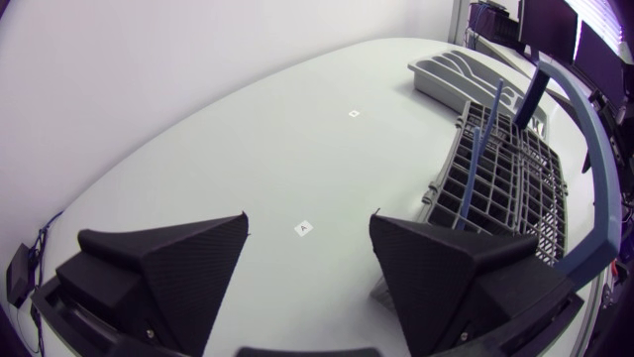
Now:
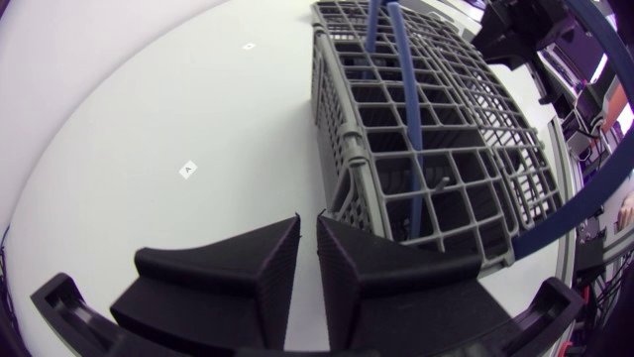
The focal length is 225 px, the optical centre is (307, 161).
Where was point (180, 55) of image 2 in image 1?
[286, 107]
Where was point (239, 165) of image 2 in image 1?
[352, 233]
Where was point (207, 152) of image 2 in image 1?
[323, 215]
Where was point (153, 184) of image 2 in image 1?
[265, 235]
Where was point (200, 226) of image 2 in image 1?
[312, 281]
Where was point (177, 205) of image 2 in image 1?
[291, 259]
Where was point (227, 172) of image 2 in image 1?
[341, 237]
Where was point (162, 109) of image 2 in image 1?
[274, 162]
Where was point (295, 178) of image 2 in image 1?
hidden
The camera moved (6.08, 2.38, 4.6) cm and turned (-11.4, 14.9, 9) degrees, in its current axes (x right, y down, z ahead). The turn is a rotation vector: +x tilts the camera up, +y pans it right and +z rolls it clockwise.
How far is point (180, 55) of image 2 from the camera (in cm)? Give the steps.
Match in image 1: (286, 107)
Lens distortion: too large to triangulate
Estimated depth ≈ 32.5 cm
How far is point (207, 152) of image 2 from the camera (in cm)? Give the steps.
Match in image 1: (323, 215)
Lens distortion: too large to triangulate
Estimated depth ≈ 22.2 cm
